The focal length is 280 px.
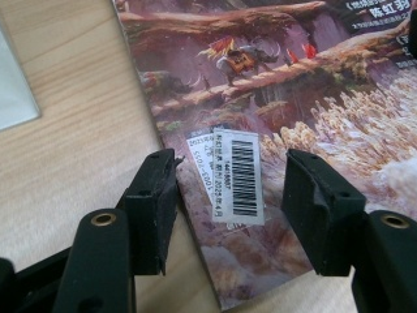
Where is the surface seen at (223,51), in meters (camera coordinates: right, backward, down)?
(0.007, -0.133, -0.049)

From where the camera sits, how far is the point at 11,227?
0.315 feet

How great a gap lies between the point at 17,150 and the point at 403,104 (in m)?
0.173

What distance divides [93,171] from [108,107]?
0.031 meters

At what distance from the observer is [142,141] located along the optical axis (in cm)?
11.8

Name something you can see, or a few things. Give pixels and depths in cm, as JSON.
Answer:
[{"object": "barcode sticker", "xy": [239, 172], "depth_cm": 9.9}]

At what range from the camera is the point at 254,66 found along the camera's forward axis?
0.131 metres

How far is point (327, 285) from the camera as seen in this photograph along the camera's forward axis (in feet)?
0.338

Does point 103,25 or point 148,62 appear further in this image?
point 103,25

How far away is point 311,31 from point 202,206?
0.405 feet

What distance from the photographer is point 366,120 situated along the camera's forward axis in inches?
4.96

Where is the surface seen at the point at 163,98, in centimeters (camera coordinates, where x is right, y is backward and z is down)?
(-1.8, -11.0, -2.3)

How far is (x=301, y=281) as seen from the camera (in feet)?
0.313

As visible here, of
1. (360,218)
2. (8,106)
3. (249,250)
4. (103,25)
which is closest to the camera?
(360,218)

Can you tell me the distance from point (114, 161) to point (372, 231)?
9.1 cm

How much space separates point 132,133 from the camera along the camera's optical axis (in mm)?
120

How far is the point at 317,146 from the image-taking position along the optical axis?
11.2 cm
